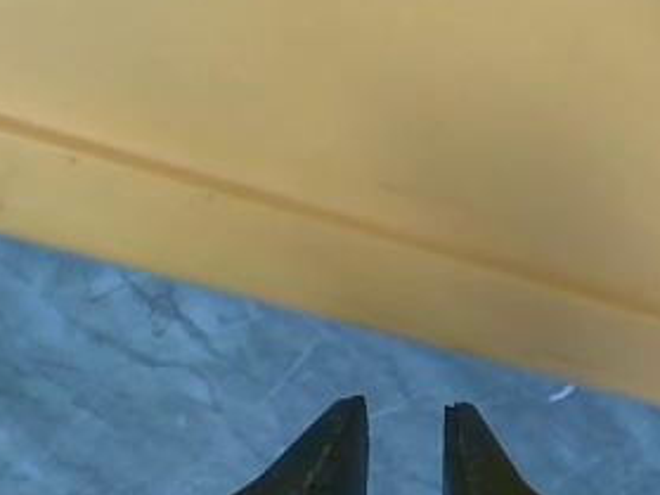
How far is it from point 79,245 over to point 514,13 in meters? 0.064 m
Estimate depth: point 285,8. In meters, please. 0.119 m
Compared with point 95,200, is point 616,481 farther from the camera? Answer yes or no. yes
